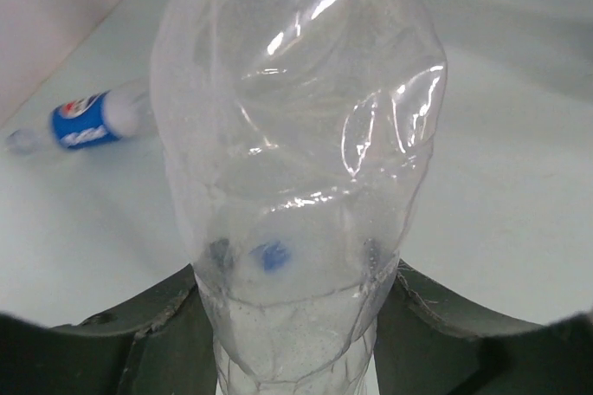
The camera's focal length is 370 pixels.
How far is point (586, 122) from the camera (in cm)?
33.8
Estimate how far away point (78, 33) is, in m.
0.568
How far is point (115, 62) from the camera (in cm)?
52.5
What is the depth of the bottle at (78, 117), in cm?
40.9
